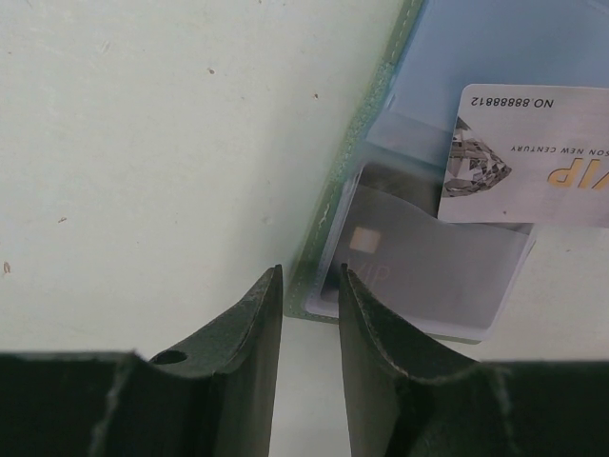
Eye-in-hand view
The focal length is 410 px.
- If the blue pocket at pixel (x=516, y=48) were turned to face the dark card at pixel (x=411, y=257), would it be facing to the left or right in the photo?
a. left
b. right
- a
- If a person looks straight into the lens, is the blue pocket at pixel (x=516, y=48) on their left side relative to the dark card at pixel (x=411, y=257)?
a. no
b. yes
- b
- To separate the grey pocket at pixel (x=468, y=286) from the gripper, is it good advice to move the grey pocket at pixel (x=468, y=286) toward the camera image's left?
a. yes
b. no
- b
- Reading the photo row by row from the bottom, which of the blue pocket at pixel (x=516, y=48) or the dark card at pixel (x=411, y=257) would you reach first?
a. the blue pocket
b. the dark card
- b
